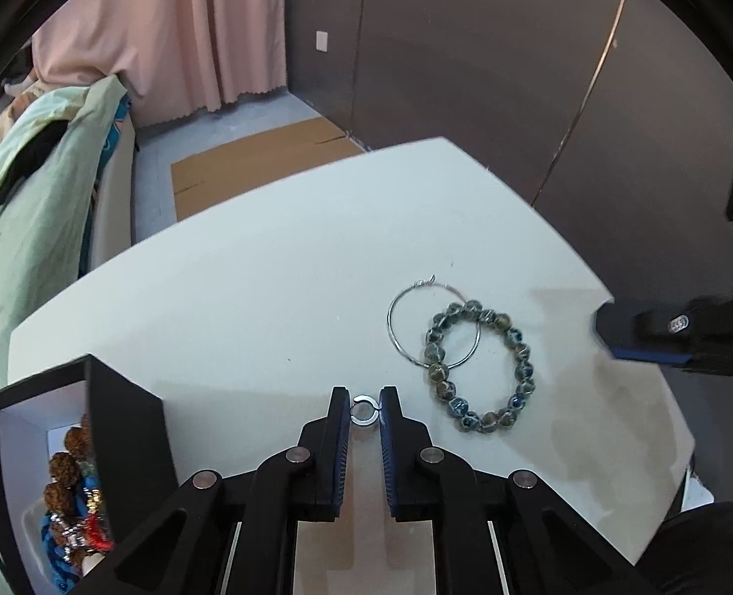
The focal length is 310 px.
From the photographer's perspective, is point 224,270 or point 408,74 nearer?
point 224,270

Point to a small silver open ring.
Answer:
[364,411]

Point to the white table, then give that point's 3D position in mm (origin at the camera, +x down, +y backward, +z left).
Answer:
[261, 295], at (-1, -158, 57)

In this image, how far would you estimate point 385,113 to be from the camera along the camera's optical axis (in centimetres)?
83.3

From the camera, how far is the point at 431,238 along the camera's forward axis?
0.189 meters

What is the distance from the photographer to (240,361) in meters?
0.138

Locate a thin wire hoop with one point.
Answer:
(389, 320)

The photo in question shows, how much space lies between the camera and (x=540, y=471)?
0.381ft

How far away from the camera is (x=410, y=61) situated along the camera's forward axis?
24.87 inches

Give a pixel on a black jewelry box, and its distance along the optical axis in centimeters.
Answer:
(122, 419), 8.0 centimeters

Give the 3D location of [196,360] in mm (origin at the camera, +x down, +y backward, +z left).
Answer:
(31, -135, 86)

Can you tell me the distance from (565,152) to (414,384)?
0.555 m

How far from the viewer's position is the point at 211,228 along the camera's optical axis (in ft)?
0.599

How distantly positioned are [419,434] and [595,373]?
0.137 meters

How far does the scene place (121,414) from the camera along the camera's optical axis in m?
0.080

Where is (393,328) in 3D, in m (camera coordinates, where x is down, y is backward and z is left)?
(0.016, -0.154, -0.014)

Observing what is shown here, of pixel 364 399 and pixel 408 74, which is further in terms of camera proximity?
pixel 408 74

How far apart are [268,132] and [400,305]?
4.050 feet

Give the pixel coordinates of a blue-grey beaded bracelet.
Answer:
[435, 355]

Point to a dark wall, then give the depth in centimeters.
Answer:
(458, 73), 54.1 centimeters

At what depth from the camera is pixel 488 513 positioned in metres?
0.060

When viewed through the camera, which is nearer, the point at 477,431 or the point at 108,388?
the point at 108,388
